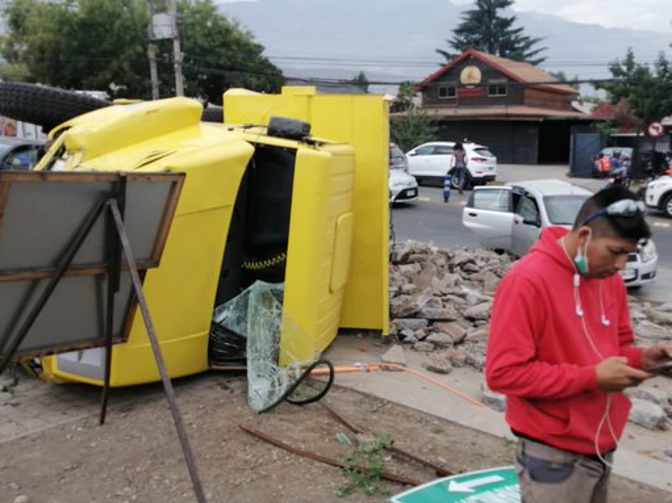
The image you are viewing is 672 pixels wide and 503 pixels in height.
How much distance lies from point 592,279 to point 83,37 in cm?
4026

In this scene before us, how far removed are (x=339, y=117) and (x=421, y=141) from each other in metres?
27.5

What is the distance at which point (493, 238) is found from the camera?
12505mm

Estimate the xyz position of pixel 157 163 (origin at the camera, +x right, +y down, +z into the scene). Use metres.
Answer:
(-1.20, -0.59, 4.85)

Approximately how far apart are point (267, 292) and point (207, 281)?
520 millimetres

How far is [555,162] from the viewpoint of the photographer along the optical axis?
40618mm

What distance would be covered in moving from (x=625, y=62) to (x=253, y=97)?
77.7 ft

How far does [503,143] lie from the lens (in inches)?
1530

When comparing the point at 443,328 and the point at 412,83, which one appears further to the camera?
the point at 412,83

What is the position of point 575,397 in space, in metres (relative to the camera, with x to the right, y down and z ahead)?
(0.78, 0.48, 2.28)

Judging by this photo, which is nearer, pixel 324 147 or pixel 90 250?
pixel 90 250

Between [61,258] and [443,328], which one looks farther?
[443,328]

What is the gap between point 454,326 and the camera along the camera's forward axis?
7.33 metres

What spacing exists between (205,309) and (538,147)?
3676cm

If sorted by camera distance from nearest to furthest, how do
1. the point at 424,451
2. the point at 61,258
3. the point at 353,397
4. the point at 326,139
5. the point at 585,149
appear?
the point at 61,258 < the point at 424,451 < the point at 353,397 < the point at 326,139 < the point at 585,149

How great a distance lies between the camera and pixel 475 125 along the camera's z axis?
39.6m

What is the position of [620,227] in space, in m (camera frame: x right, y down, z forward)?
(0.93, -0.08, 2.27)

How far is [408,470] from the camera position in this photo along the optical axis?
13.7 feet

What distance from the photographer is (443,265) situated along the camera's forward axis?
9904 millimetres

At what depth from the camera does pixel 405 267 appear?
29.6 feet

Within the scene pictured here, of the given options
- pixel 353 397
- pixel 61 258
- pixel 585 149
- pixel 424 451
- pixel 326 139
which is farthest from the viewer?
pixel 585 149

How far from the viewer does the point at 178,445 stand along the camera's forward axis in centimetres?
453

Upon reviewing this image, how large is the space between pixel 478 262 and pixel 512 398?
8.14 meters
